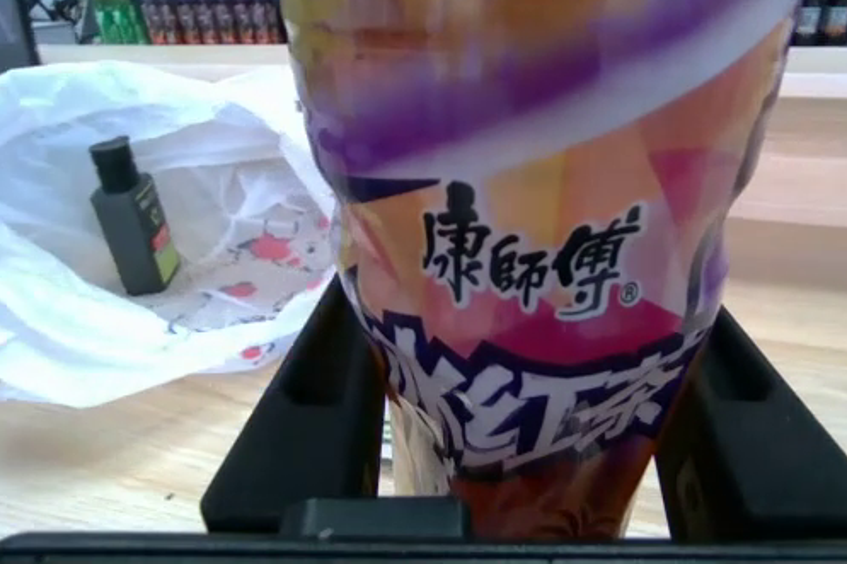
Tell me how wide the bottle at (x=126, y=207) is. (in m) 0.055
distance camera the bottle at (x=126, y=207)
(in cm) 44.4
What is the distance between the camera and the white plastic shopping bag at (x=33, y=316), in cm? 32.6
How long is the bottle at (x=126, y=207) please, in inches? 5.2
